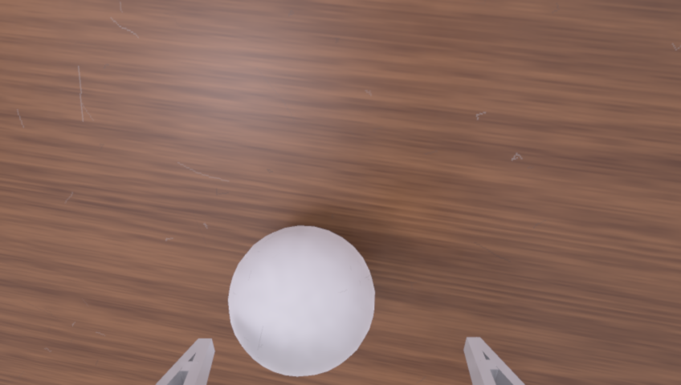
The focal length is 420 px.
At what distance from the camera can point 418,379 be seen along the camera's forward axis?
0.204 meters

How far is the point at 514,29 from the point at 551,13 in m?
0.013

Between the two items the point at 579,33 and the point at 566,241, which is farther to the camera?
the point at 566,241

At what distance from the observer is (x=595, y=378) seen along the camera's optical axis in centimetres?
19.0

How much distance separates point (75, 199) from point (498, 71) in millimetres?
196

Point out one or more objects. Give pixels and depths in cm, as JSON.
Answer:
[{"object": "ball", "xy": [301, 301], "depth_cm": 13.7}]

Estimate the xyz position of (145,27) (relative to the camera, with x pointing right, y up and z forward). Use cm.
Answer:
(-7.8, 6.6, 16.8)

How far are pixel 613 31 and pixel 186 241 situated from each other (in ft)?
0.632

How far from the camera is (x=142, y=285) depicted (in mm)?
210

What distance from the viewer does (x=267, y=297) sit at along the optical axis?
139 mm

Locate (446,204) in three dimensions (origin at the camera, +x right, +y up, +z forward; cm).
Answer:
(4.4, -0.5, 17.3)

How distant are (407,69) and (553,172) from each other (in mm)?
70

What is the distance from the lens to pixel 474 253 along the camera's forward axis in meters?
0.179

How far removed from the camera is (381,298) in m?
0.193

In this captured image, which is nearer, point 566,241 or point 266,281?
point 266,281

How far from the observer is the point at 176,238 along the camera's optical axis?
0.198 meters

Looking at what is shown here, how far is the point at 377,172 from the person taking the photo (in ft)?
0.569

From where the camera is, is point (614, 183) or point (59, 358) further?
point (59, 358)
